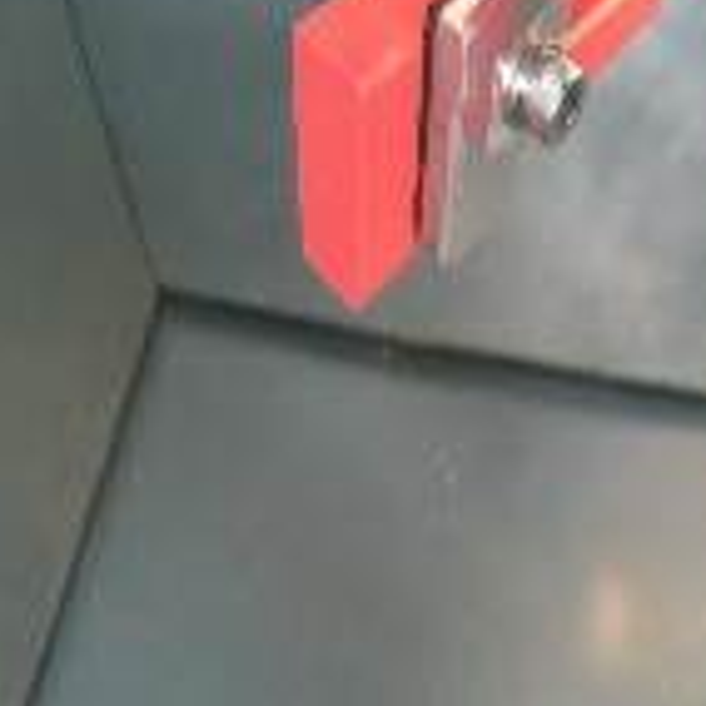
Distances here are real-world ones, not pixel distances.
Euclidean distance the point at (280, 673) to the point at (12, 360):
12 centimeters
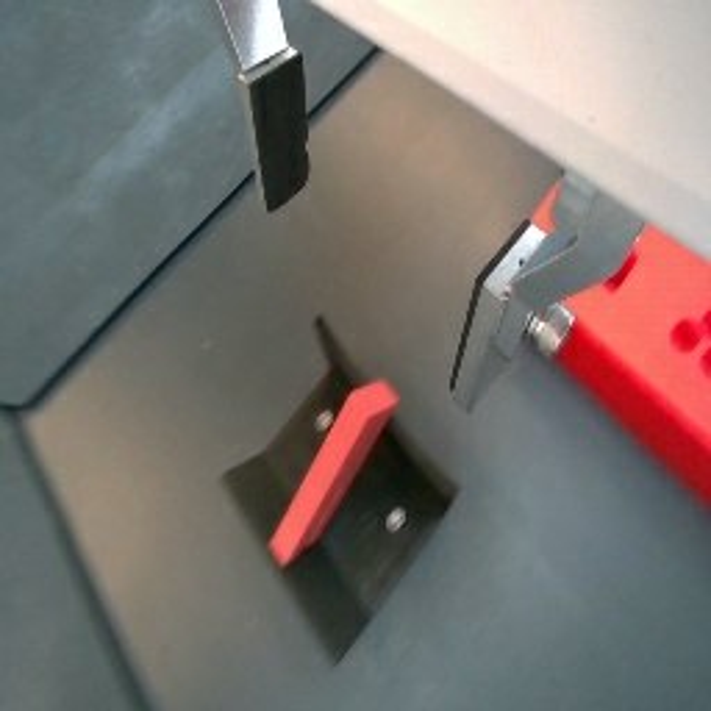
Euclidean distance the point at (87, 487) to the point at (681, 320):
44 centimeters
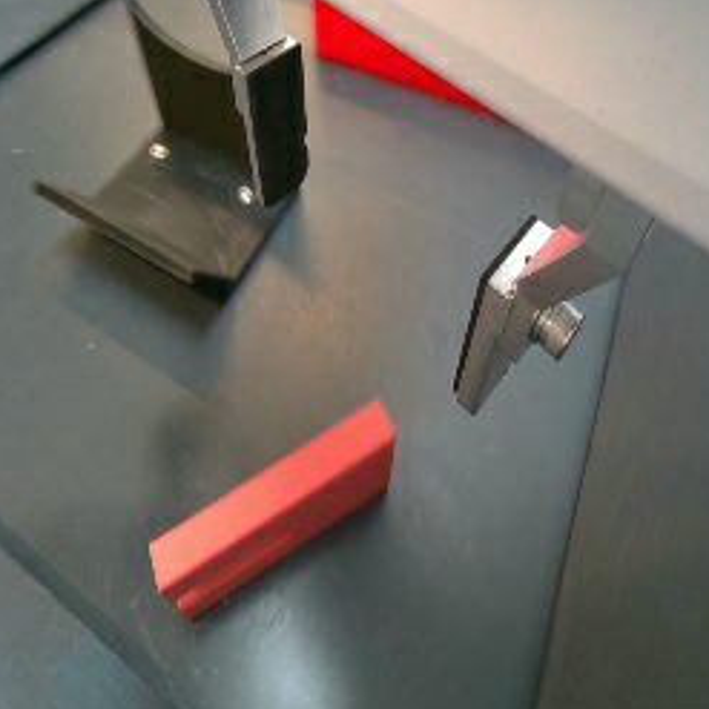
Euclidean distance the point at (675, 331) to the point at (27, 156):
43 centimeters
